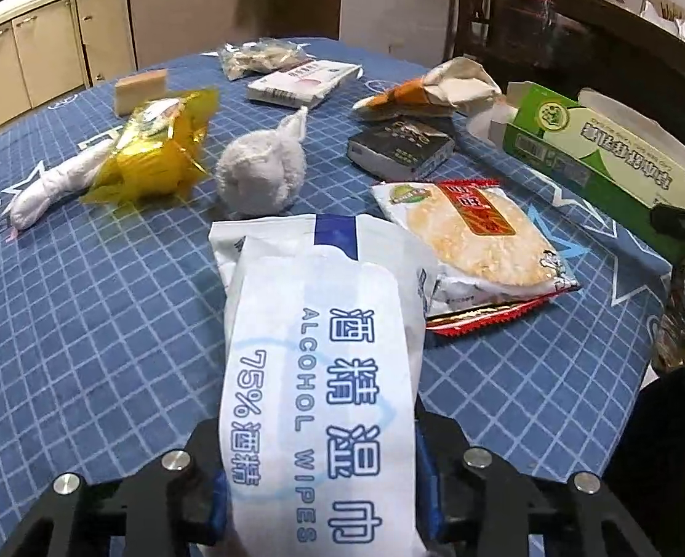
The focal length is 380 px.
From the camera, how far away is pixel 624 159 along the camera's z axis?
0.515 ft

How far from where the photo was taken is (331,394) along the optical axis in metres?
0.077

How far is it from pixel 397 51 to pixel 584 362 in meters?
1.418

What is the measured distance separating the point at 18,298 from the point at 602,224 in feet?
1.148

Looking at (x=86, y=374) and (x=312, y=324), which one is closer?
(x=312, y=324)

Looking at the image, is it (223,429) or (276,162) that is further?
(276,162)

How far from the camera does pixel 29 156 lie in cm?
22.8

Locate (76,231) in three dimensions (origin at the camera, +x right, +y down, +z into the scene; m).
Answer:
(-0.141, -0.027, 0.164)

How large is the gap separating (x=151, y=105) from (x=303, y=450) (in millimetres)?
203

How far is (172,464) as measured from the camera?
69 millimetres

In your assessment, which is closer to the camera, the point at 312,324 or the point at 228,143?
the point at 312,324

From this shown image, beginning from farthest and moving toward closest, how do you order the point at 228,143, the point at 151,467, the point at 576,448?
the point at 228,143
the point at 576,448
the point at 151,467

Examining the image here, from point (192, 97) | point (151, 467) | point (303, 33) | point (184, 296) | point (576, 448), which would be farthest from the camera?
point (303, 33)

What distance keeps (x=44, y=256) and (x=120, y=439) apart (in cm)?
11.7

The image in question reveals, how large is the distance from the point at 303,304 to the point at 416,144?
15.7cm

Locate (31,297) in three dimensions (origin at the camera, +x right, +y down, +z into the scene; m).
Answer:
(-0.146, 0.007, 0.132)

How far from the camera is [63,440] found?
0.093m

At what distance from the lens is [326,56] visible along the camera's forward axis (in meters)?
0.416

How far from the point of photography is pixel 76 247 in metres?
0.156

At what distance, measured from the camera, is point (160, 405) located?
0.358 feet

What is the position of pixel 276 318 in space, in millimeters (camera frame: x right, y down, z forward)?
(-16, 9, 87)

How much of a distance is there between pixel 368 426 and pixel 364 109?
0.230 meters

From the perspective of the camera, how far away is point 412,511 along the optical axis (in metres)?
0.066
